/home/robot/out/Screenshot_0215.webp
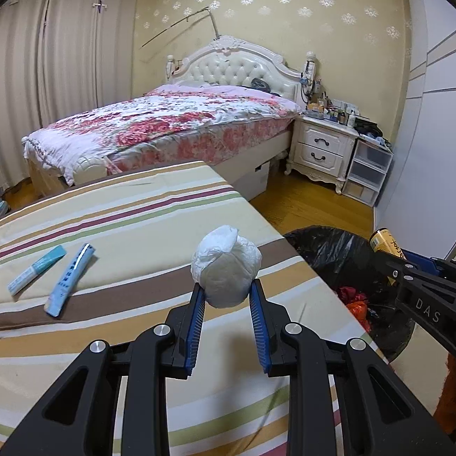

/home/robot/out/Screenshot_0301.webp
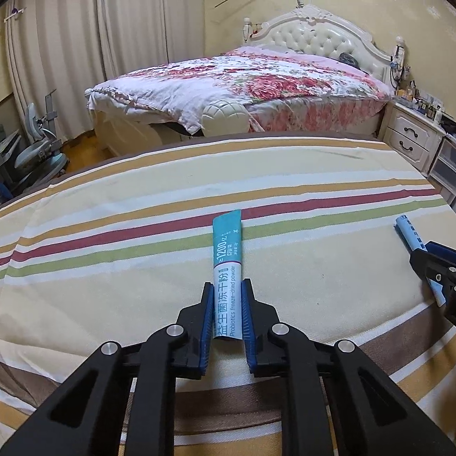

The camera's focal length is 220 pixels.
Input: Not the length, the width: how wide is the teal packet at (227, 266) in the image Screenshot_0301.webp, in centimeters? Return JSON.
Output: {"result_cm": 1.6}
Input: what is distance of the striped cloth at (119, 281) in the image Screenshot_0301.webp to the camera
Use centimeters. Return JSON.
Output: {"result_cm": 13.3}
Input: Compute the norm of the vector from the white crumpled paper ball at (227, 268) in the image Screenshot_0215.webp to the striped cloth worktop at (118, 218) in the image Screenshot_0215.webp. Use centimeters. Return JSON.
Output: {"result_cm": 21.2}
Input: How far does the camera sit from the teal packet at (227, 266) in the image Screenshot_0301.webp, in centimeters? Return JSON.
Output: {"result_cm": 12.5}
